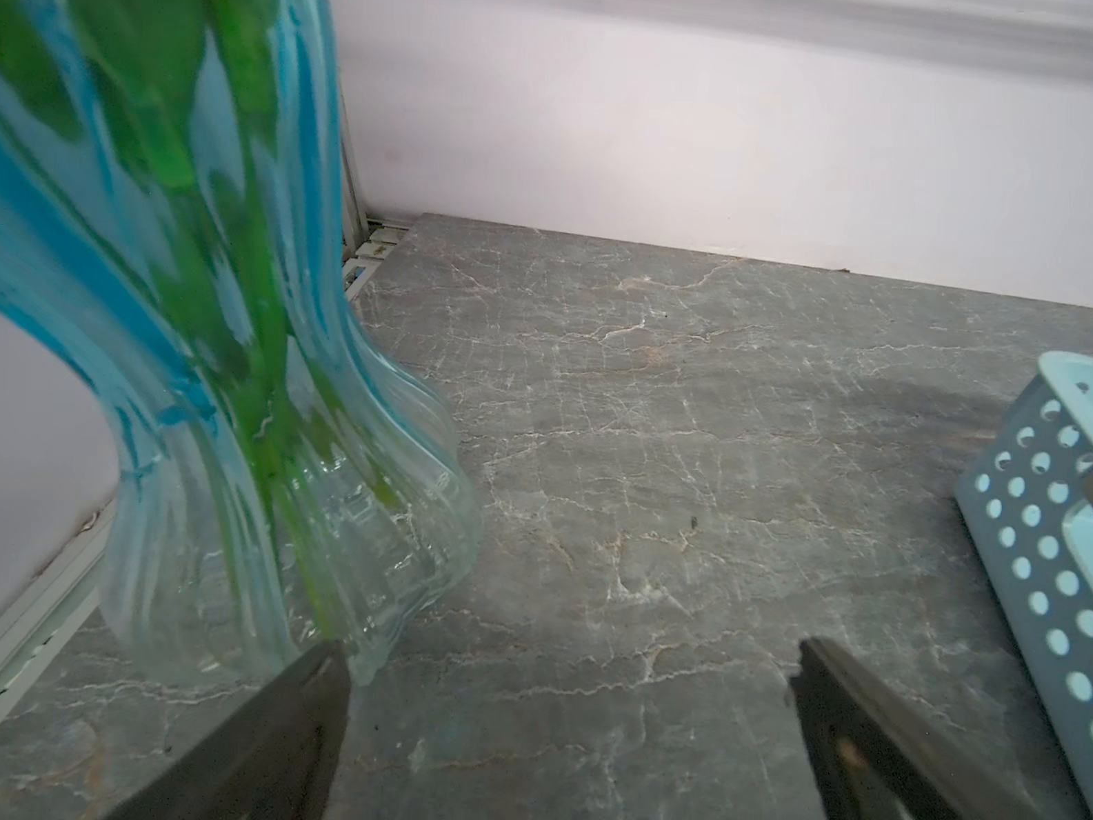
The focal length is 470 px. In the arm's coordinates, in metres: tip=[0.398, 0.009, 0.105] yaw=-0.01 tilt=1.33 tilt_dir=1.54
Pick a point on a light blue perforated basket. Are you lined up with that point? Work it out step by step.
Light blue perforated basket: pixel (1023, 496)
Going straight down, the gripper lands at: (546, 783)
Offset right in the picture ~ 0.205 m
Offset up in the picture ~ 0.090 m
Picture right, in the arm's axes = (cos(yaw), sin(yaw)) = (cos(-0.01), sin(-0.01)) = (1.000, -0.010)
Picture up, in the arm's axes = (-sin(yaw), cos(yaw)) = (0.010, 1.000)
Move = offset right * picture right + offset up * picture up = 0.205 * (1.000, -0.010) + 0.090 * (0.010, 1.000) = (0.206, 0.088) m
Goal = tip + move = (0.398, 0.009) + (0.206, 0.088) = (0.604, 0.097) m
Distance to move = sqrt(0.206**2 + 0.088**2) = 0.224 m
Lined up (within 0.02 m)? 0.224 >= 0.02, so no
